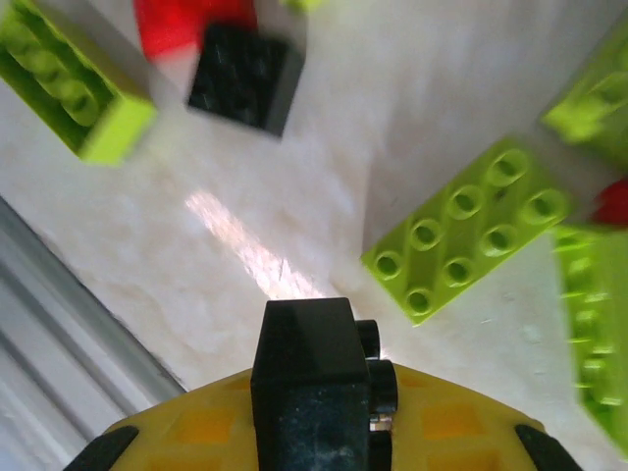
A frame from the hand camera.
The distance from the camera to the point at (595, 229) comes out to 11.1 cm.
The point at (444, 130) and the point at (201, 170) differ in depth, and the closer of them is the point at (444, 130).
The point at (385, 416) appears at a camera distance of 6.9 cm.
Measured point to point, the point at (138, 213) and the point at (201, 170) are 3.6 cm apart.
